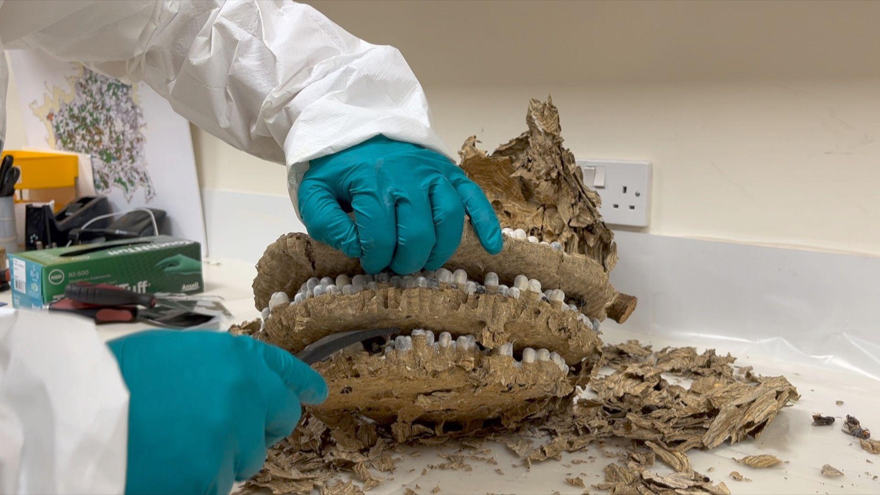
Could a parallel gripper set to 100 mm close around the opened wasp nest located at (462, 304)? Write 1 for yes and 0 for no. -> 0
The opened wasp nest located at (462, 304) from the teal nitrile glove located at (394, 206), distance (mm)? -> Around 87 mm.
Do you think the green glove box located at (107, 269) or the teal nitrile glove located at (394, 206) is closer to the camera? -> The teal nitrile glove.
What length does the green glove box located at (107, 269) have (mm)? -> Around 221 mm.
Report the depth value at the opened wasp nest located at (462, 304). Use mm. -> Around 657 mm.
